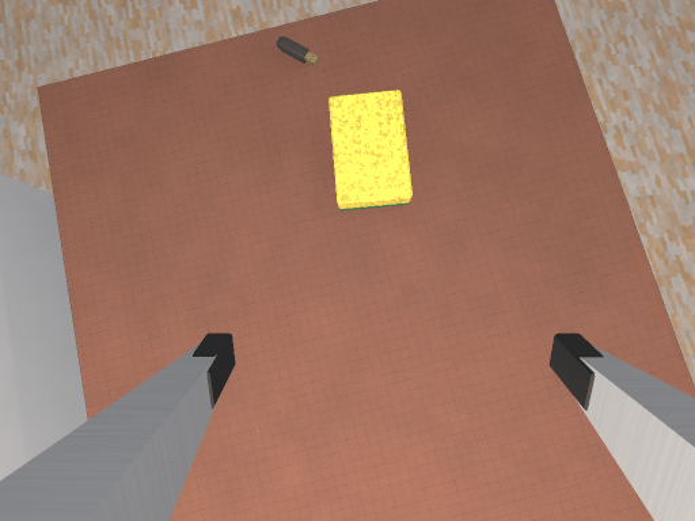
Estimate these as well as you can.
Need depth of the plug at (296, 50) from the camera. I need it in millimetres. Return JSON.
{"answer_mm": 416}
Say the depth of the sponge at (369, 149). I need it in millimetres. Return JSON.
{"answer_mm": 385}
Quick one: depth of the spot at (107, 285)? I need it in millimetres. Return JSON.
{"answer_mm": 403}
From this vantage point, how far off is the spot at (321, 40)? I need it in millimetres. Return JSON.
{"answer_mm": 431}
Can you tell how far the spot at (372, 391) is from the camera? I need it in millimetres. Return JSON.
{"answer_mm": 380}
